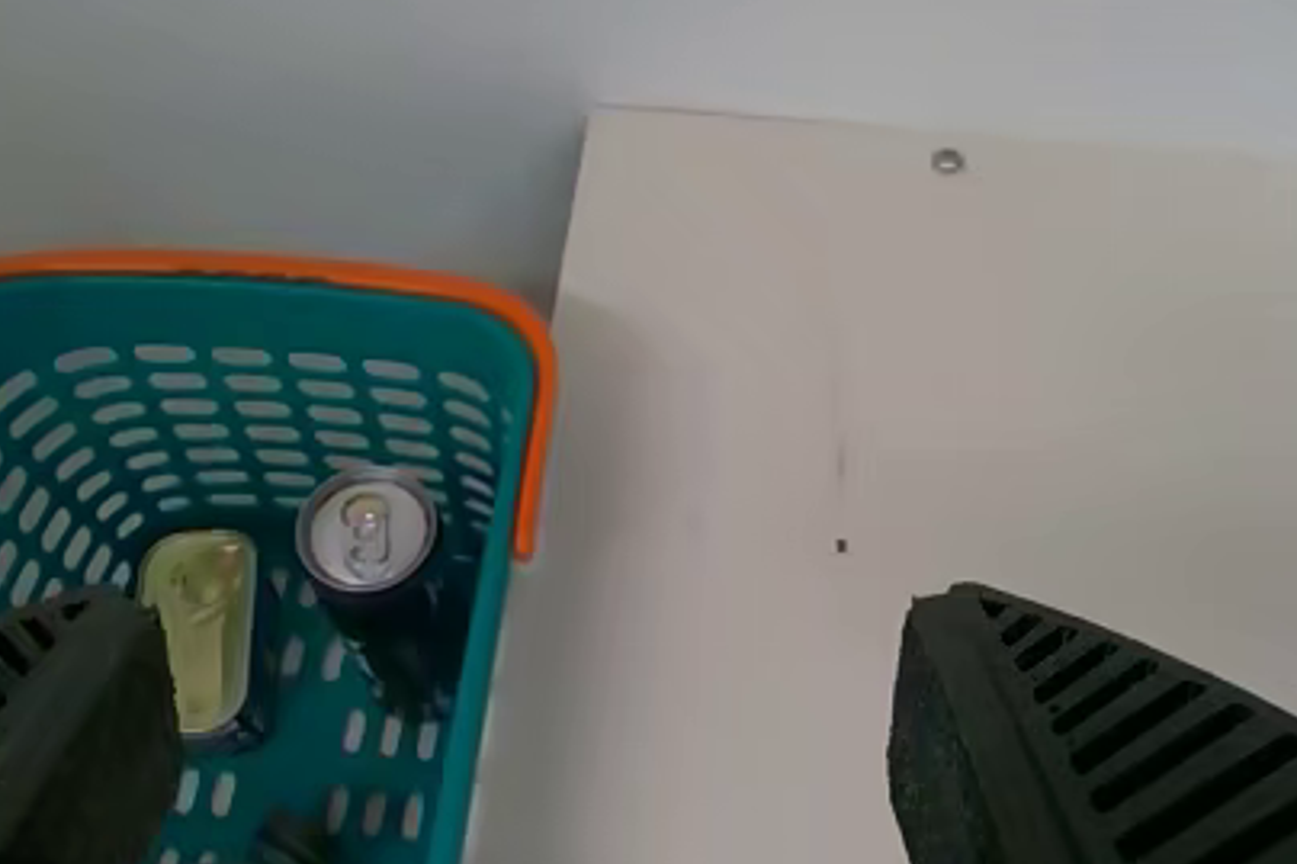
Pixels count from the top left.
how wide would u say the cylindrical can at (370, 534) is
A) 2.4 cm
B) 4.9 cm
B
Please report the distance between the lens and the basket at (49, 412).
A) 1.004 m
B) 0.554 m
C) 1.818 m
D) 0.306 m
B
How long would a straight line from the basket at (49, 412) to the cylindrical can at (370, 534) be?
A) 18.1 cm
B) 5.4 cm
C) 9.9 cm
A
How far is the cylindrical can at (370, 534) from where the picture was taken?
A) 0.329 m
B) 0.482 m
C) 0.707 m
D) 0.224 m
B
